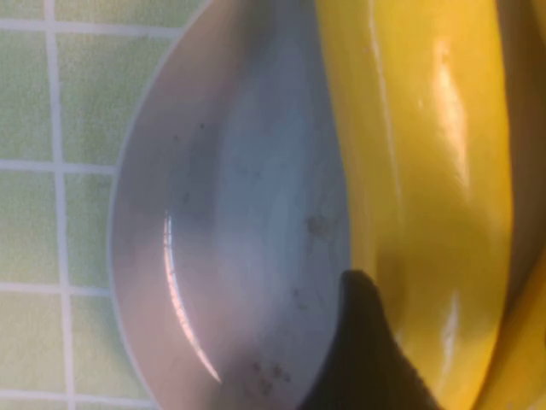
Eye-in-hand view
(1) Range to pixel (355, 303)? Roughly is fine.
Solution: Its depth is about 10 cm.
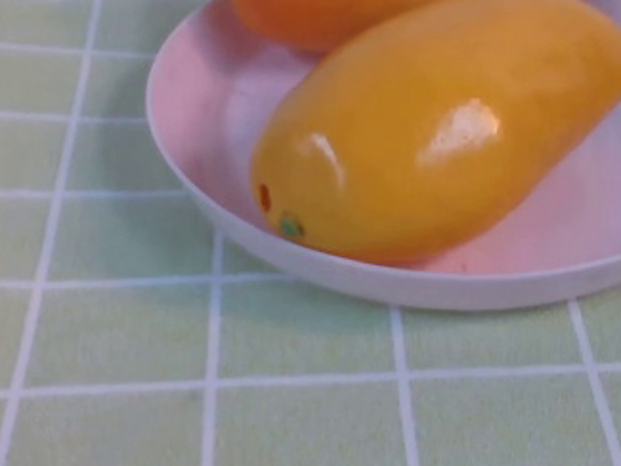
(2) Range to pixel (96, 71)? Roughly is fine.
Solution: Its depth is about 41 cm.
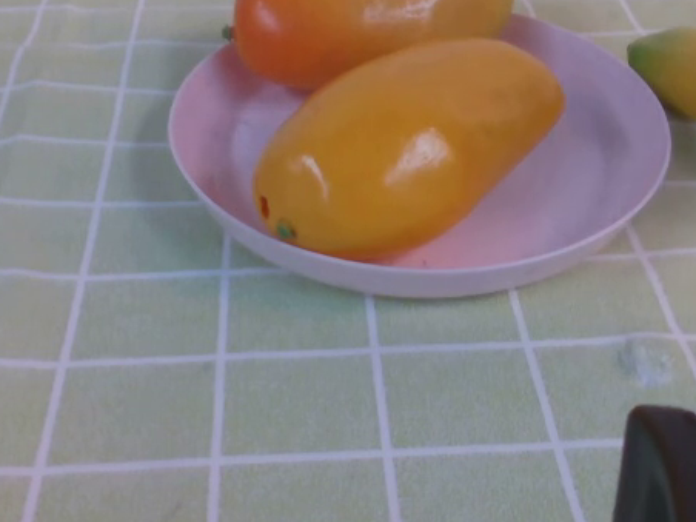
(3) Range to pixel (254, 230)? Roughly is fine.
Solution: Its depth is about 30 cm.
